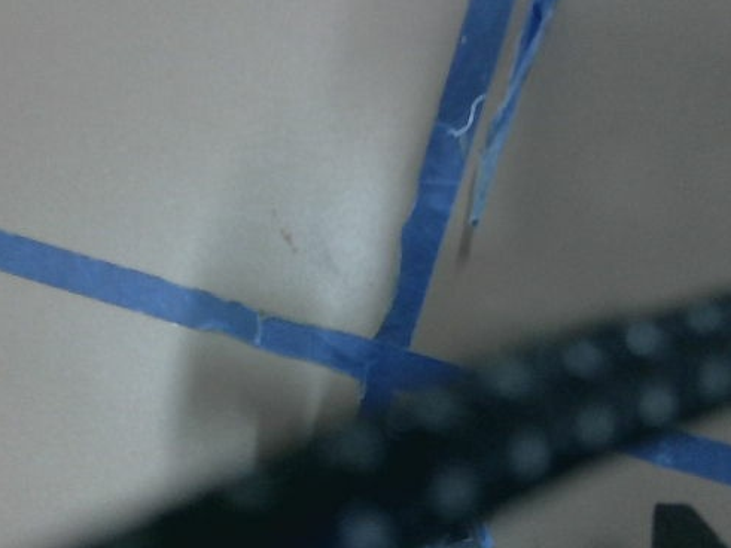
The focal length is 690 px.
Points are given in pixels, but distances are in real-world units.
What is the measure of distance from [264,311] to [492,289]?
0.056 m

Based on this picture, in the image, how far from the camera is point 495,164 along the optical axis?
163 millimetres

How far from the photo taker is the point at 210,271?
0.171 meters

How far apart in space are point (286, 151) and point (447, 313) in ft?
0.181

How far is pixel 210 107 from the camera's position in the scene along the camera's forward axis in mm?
167

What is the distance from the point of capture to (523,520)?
0.568 ft

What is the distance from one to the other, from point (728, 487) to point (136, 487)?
0.490 feet

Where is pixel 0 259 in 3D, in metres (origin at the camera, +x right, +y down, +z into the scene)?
(-0.091, -0.004, 0.175)

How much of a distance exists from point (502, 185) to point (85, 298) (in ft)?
0.350

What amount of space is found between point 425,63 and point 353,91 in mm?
18

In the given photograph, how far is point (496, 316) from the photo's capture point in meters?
0.167

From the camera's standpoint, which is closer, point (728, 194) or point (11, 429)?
point (728, 194)

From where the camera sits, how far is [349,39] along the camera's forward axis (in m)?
0.162

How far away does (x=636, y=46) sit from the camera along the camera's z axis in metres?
0.158

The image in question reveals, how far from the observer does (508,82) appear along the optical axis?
0.161 metres

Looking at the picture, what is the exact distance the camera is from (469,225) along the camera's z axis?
165 mm

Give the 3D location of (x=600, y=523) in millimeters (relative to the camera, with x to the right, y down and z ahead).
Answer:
(59, 63, 172)

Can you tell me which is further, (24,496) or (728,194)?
(24,496)

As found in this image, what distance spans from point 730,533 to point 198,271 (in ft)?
0.484

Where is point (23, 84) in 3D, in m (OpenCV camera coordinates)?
(-0.083, -0.046, 0.169)
